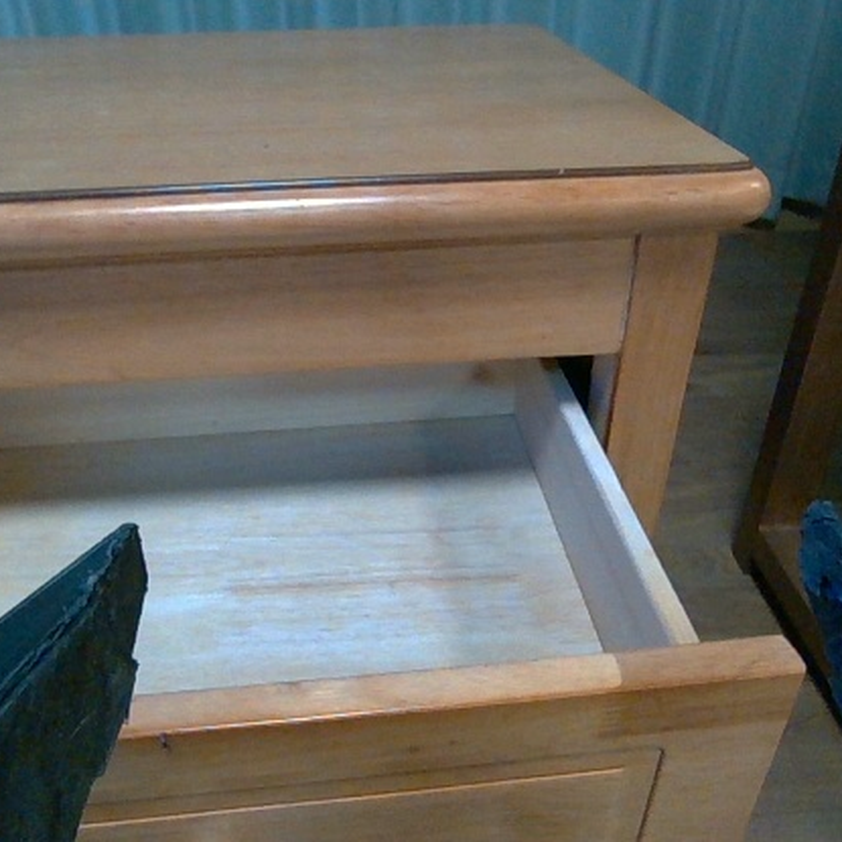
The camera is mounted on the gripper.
Before grasping the drawer at (354, 688), does the gripper need to go left? Answer: yes
How far forward along the tool axis does the drawer at (354, 688) sit relative to the gripper's fingertips? Round it. Answer: Roughly 3 inches ahead of the tips.
How far above or below the gripper's pointing line does the drawer at (354, 688) sit in the in-hand camera? Round it. Answer: I'd say 5 inches down.
